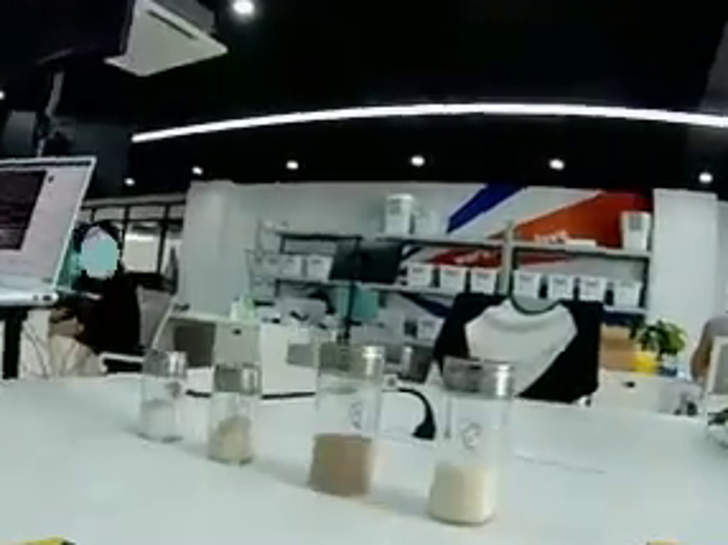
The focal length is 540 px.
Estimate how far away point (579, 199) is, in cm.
503.1
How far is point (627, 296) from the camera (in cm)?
458.1
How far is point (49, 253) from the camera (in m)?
0.767
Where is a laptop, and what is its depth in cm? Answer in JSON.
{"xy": [8, 235], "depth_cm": 79.2}
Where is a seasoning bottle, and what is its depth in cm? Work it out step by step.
Location: (477, 418)
Edges: (440, 439), (506, 446)
Span in pixels = √((506 − 440)² + (446 − 439)²) = 66 px
Actual span ≈ 4.9 cm
Depth = focal length × actual span / span in pixels = 540 × 4.9 / 66 = 40.1 cm
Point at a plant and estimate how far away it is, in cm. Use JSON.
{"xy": [663, 337], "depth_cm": 283.1}
